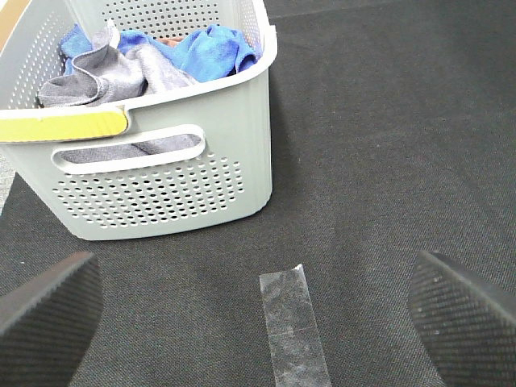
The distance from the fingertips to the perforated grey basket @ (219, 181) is 25.8 centimeters.
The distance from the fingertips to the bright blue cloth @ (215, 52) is 43.3 centimeters.
